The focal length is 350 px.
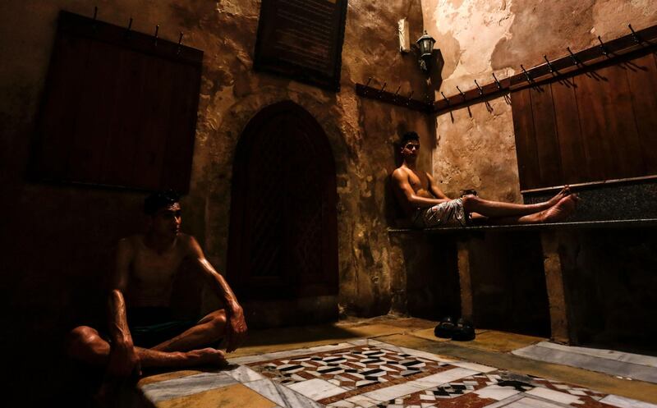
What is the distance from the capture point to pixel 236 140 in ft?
12.9

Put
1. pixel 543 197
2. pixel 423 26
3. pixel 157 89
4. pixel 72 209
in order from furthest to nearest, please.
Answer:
pixel 423 26, pixel 543 197, pixel 157 89, pixel 72 209

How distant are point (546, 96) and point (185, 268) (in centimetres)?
475

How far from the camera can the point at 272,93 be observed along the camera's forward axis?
4266 mm

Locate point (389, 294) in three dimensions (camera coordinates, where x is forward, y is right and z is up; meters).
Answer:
(4.68, 0.83, -1.22)

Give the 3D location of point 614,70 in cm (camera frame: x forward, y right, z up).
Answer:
(388, 321, 150)

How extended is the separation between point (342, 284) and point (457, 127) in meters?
3.03

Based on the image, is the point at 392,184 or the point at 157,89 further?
the point at 392,184

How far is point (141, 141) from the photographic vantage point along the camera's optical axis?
335cm

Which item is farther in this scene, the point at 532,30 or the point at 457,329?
the point at 532,30

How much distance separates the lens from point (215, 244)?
11.9 feet

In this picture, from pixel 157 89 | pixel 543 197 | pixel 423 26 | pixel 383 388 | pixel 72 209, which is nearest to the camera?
pixel 383 388

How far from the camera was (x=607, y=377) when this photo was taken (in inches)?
87.5

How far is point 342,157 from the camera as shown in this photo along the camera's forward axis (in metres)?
4.71

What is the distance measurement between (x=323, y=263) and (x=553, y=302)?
238cm

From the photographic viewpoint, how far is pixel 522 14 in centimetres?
480

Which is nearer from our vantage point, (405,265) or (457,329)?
(457,329)

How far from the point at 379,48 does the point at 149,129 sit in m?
3.66

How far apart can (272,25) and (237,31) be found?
0.45m

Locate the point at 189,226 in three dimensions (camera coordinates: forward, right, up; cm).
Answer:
(350, -141, -22)

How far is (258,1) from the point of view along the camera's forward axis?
4.30 metres

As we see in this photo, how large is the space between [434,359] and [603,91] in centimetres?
367

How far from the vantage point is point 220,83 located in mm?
3928
